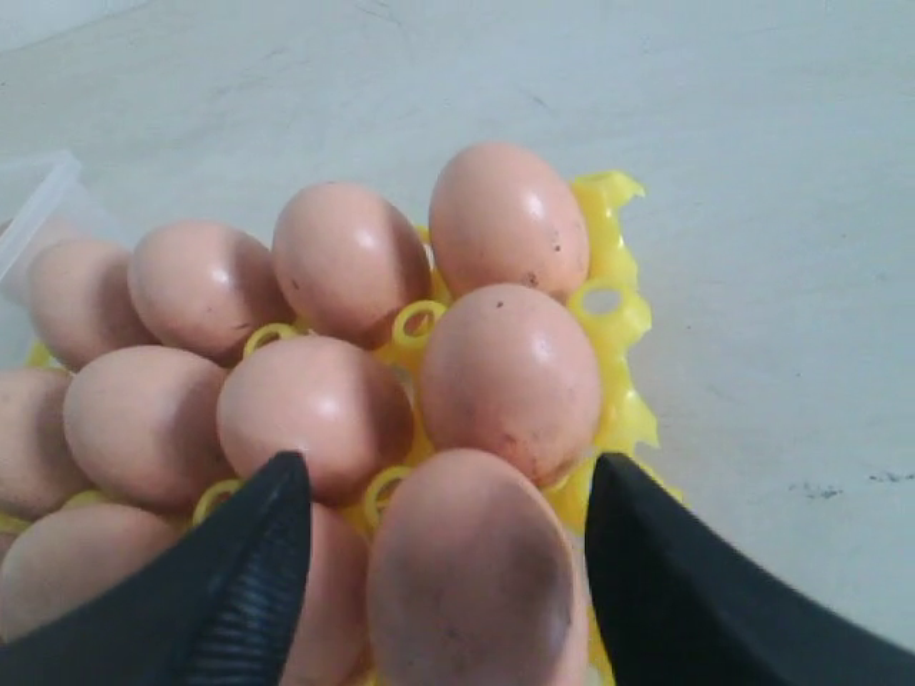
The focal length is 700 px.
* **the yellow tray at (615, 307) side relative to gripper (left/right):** right
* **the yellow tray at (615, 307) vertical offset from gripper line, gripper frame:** 1.1 centimeters up
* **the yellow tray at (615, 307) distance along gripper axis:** 6.5 centimeters
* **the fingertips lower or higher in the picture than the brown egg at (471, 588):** higher
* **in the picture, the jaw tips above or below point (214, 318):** below
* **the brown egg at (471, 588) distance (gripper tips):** 1.4 centimeters
